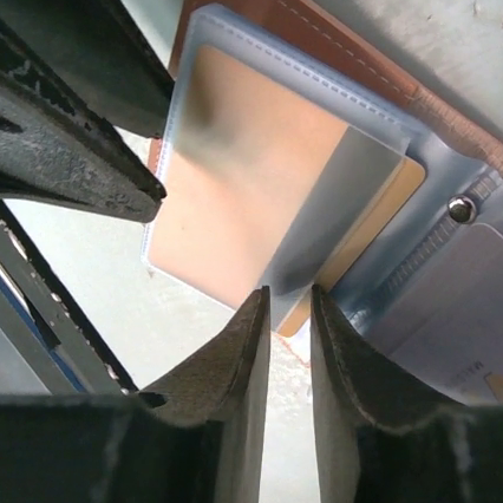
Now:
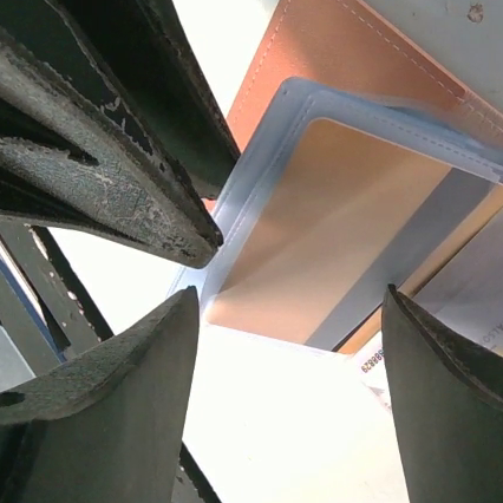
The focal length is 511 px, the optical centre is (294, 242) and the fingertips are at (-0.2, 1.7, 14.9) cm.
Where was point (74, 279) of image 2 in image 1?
[56, 281]
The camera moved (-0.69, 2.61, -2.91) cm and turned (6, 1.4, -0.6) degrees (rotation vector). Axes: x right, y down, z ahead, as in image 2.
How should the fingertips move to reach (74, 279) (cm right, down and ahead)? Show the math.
In image 1: (56, 281)
Lens distortion: small
With the camera's turn undone = (56, 281) rotated by (-6, -1.4, 0.6) degrees = (37, 334)
Parallax in y = 334 - 279 = 55 px
Pixels from centre = 334 - 242 = 92 px
Depth = (focal length × move down - pixels from centre × move ahead) / parallax = (511 × 2.61 - 92 × (-2.91)) / 55 = (1333.71 - (-267.72)) / 55 = 1601.43 / 55 = 29.1 cm
Right of the camera = (x - centre x) × depth / focal length = (74 - 294) × 29.1 / 511 = -12.5 cm
Down from the camera = (y - centre y) × depth / focal length = (279 - 242) × 29.1 / 511 = 2.1 cm
Offset = (right, down, depth) - fingertips = (-12.5, 2.1, 29.1) - (-0.2, 1.7, 14.9) = (-12.3, 0.4, 14.2) cm
Between the fingers? no
